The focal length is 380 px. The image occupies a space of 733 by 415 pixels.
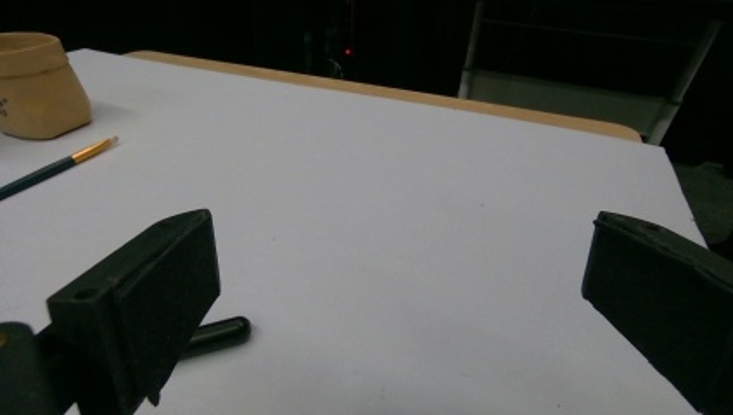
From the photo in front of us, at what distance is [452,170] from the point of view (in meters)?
0.307

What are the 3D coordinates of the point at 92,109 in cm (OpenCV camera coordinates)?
(-29.4, -10.5, 40.1)

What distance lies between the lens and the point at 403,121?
0.384 meters

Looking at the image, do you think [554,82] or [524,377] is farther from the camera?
[554,82]

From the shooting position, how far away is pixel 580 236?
0.242m

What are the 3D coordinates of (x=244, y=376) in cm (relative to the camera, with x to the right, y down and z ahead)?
(-5.2, 7.3, 16.2)

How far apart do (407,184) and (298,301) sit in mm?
133

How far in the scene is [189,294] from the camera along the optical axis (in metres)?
0.076

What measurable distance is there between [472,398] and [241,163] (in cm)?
24.4

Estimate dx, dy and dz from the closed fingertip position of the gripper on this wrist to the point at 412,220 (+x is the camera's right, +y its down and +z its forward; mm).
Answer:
(22, 2, 139)

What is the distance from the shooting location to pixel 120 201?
0.265 meters

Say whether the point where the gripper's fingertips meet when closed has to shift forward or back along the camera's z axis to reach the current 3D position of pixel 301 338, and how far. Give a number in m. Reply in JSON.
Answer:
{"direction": "forward", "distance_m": 0.066}

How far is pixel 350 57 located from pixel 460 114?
67.29 inches

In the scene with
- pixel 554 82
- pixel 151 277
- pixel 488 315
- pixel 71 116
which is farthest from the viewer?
pixel 554 82

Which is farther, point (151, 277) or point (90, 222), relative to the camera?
point (90, 222)

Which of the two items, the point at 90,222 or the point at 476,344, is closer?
the point at 476,344

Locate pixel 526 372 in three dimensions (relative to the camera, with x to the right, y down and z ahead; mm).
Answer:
(71, 73, 165)

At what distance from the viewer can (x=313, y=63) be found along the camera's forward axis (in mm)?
1849

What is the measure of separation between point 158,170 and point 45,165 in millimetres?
96

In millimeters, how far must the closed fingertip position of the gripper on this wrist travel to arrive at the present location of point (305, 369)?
91

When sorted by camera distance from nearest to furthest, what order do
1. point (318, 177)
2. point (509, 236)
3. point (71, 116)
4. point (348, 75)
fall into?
1. point (509, 236)
2. point (318, 177)
3. point (71, 116)
4. point (348, 75)

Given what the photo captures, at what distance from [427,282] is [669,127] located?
1.675m

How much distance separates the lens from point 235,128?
366 mm

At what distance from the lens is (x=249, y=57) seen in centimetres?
147.1

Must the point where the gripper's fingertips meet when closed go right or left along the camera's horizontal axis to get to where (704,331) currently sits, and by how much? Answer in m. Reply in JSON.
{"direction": "right", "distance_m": 0.050}

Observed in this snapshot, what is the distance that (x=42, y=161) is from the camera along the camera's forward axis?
0.309 m

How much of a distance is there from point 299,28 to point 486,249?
151.6cm
